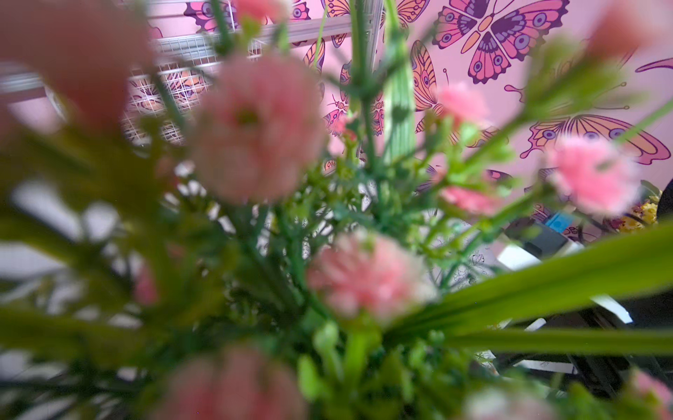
### So which is further, pixel x=589, y=124 or pixel x=135, y=117?
A: pixel x=135, y=117
B: pixel x=589, y=124
B

### Looking at this photo, what's the depth of pixel x=402, y=21?
A: 35.6 centimeters
B: 60.6 centimeters
B

### Need depth of pixel x=431, y=40 from the camera.
A: 121.5 centimeters
B: 58.0 centimeters
B

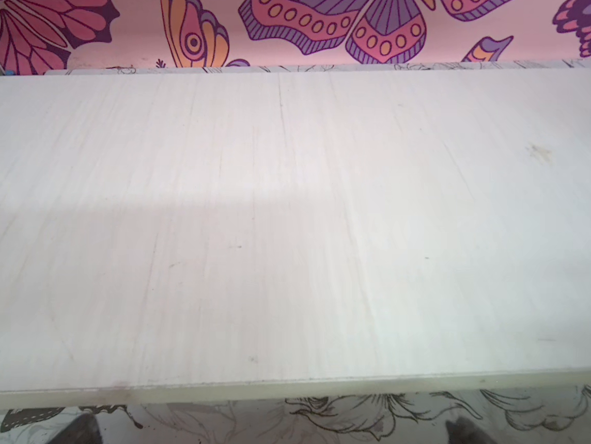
### So which is further, pixel x=41, y=352 or pixel x=447, y=253?
A: pixel x=41, y=352
B: pixel x=447, y=253
B

### Looking at this photo, what's the depth of pixel x=45, y=206?
A: 61.1 centimeters
B: 24.6 centimeters
C: 38.8 centimeters
D: 15.6 centimeters
D

### Need depth of pixel x=324, y=100 from the camera.
A: 46.1 centimeters
B: 22.9 centimeters
B

